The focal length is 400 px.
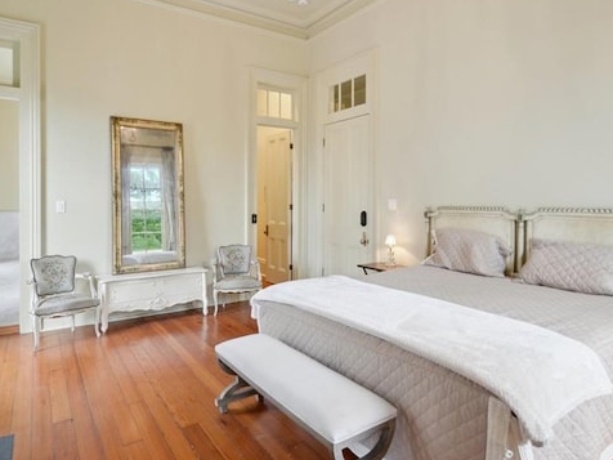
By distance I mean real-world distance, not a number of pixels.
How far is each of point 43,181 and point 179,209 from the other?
136cm

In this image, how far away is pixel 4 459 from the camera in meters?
2.02

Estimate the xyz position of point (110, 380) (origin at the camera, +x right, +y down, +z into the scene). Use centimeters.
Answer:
(-144, 110, 291)

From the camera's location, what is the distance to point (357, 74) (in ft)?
15.8

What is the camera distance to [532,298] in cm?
243

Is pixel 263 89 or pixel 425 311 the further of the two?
pixel 263 89

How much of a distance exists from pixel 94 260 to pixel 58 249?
1.16ft

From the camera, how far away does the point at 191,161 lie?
4720 millimetres

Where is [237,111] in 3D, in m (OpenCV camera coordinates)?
(-0.88, -1.51, 5.02)

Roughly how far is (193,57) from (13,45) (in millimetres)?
1791

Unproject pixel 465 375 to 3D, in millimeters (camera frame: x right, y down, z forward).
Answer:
(573, 526, 1479)

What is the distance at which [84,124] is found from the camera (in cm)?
405

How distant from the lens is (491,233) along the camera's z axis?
3.43m

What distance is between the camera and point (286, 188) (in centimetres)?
589

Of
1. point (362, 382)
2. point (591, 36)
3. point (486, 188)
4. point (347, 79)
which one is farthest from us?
point (347, 79)

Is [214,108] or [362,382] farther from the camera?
[214,108]

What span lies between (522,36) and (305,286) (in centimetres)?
268

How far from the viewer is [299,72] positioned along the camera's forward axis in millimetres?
5522

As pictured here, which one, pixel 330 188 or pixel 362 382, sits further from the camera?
pixel 330 188

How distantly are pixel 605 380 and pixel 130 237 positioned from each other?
4130 millimetres

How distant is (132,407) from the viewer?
254cm

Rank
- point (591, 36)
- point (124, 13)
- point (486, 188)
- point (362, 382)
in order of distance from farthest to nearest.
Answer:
point (124, 13)
point (486, 188)
point (591, 36)
point (362, 382)

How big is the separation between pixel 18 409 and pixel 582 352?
3.11 metres
